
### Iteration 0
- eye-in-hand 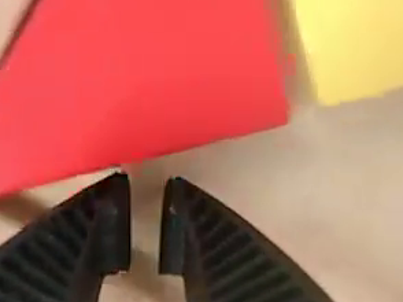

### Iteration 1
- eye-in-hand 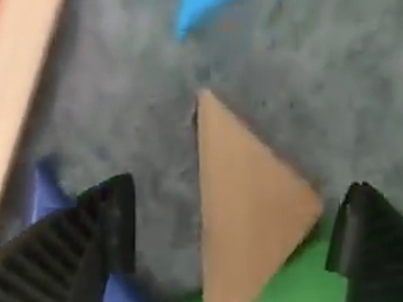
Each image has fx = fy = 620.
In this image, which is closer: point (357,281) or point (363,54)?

Point (357,281).

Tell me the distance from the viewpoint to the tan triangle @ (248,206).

Approx. 12.9 cm.

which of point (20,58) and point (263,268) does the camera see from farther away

Point (263,268).

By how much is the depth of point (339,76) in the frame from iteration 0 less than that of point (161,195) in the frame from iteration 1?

2.0 cm.

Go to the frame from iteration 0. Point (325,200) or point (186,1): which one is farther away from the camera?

Point (325,200).

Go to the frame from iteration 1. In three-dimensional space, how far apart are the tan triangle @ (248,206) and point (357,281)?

Approx. 3.3 cm.

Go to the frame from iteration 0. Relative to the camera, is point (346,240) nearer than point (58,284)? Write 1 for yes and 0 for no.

0

